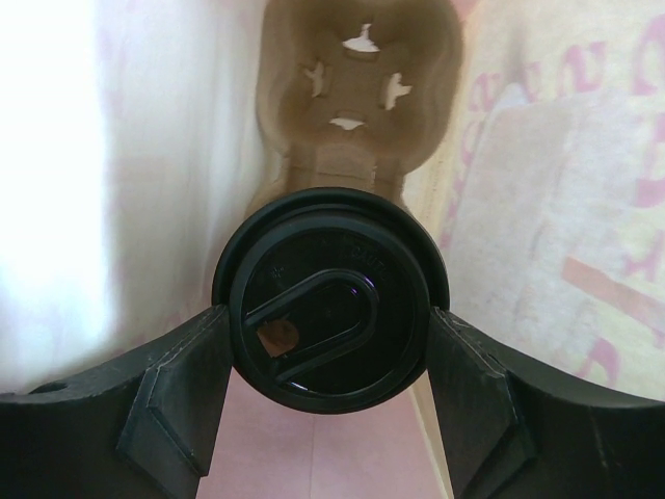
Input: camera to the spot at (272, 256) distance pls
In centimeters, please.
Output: 13.9cm
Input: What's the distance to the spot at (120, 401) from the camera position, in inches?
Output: 2.7in
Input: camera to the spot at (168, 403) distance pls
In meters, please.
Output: 0.087m
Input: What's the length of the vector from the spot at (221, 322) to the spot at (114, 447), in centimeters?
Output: 6.5cm
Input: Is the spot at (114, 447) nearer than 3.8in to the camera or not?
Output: Yes
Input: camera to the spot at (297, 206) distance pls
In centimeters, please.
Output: 14.0cm
